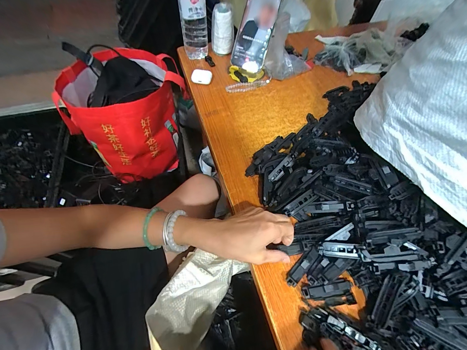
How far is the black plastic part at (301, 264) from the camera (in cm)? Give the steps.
Edges: (317, 248), (287, 284)
True size ≈ 6.7 cm
Size in pixels = sqrt((317 - 287)^2 + (284 - 248)^2) = 47 px
Focal length ≈ 220 px
Depth = focal length * true size / size in pixels = 220 * 6.7 / 47 = 31.4 cm
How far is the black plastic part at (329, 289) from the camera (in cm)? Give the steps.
Edges: (302, 294), (352, 284)
True size ≈ 7.0 cm
Size in pixels = sqrt((352 - 302)^2 + (294 - 284)^2) = 51 px
Depth = focal length * true size / size in pixels = 220 * 7.0 / 51 = 30.2 cm
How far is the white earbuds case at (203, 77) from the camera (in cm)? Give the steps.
Edges: (190, 77), (212, 77)
True size ≈ 5.4 cm
Size in pixels = 212 - 190 = 22 px
Depth = focal length * true size / size in pixels = 220 * 5.4 / 22 = 54.0 cm
